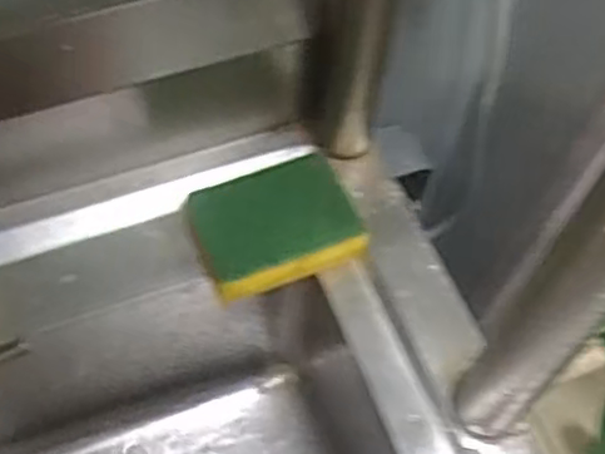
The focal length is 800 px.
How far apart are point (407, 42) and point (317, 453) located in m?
0.351

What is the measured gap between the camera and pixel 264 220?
1.680ft

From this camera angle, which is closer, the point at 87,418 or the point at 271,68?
the point at 271,68

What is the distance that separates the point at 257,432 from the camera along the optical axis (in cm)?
67.1

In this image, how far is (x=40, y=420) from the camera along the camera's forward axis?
64.4cm

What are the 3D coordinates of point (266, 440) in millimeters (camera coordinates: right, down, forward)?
(-31, 179, 669)

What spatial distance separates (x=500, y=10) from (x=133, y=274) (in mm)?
378

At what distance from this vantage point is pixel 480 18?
665mm

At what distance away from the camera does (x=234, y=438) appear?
2.193 ft

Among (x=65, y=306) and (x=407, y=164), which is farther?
(x=407, y=164)

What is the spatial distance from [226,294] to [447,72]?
1.028ft

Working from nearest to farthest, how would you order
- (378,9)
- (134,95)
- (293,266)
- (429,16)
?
(378,9) → (293,266) → (134,95) → (429,16)

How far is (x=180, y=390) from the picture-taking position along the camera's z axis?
0.674 m

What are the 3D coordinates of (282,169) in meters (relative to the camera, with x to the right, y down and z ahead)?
(-0.013, -0.037, 0.515)

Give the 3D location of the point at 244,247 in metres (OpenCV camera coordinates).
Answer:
(-0.037, 0.013, 0.507)

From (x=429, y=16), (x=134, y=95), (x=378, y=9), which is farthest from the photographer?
(x=429, y=16)

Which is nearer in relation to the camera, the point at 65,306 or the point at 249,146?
the point at 65,306

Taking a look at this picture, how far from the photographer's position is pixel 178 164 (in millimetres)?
565

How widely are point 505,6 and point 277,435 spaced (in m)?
0.406

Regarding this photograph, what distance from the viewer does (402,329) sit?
485 mm

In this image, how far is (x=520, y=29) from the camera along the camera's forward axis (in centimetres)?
68.3

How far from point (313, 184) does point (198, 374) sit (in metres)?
0.227

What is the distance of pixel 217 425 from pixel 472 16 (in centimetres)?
40.2
